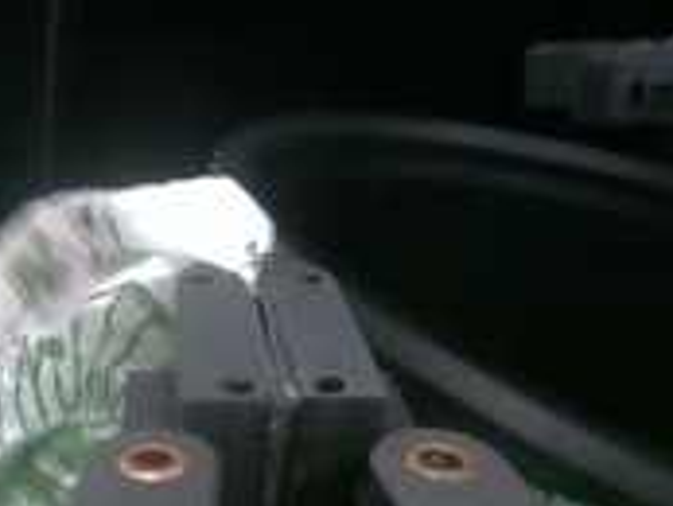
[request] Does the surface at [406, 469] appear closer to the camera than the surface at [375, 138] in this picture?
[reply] yes
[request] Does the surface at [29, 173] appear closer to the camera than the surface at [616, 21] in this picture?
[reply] no
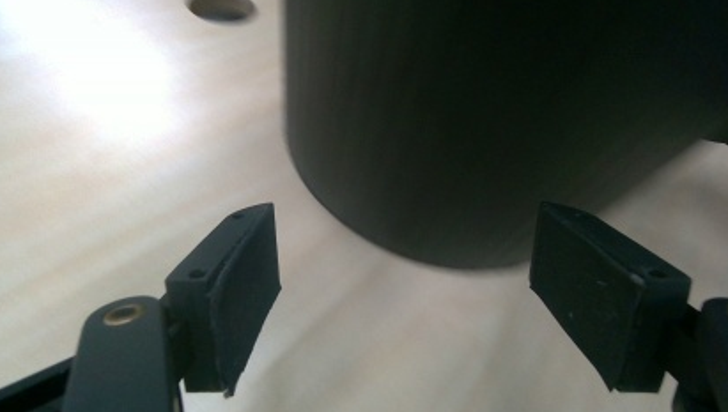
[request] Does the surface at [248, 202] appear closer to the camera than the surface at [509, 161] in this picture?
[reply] no
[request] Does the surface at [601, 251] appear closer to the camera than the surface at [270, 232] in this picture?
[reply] yes
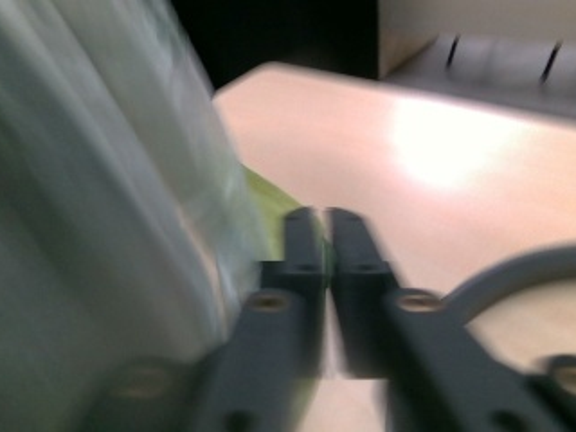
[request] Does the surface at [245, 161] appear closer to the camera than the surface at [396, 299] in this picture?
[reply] no
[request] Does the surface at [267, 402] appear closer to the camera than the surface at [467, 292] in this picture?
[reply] yes
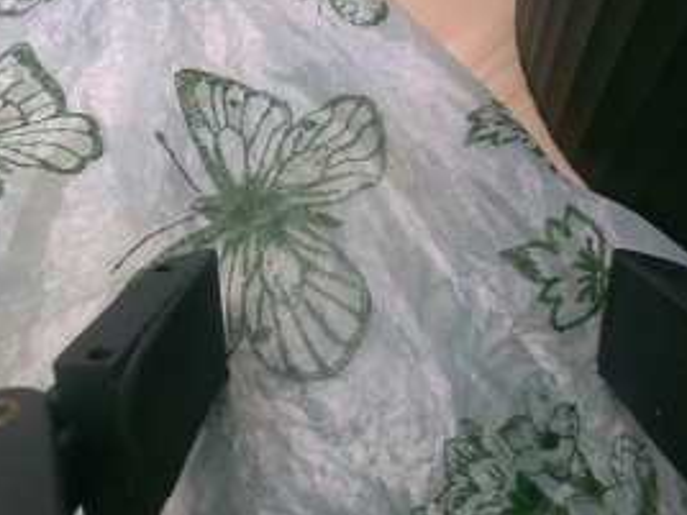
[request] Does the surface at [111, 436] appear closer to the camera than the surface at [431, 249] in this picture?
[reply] yes
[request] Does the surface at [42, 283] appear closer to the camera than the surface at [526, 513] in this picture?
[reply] no
